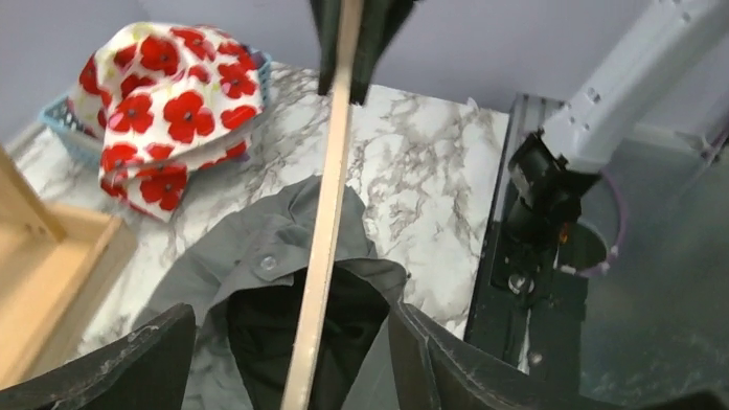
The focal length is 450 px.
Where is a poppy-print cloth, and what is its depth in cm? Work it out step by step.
Pixel: (165, 98)
Edge pixels: (108, 42), (214, 164)
Apparent span = √((214 - 108)² + (164 - 42)²) = 162 px
Physical span ≈ 20.1 cm
Depth = focal length × physical span / apparent span = 450 × 20.1 / 162 = 55.8 cm
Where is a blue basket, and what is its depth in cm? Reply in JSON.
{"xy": [82, 145], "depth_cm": 61.5}
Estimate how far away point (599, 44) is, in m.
0.683
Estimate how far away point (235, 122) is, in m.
0.578
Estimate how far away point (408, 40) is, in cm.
78.1
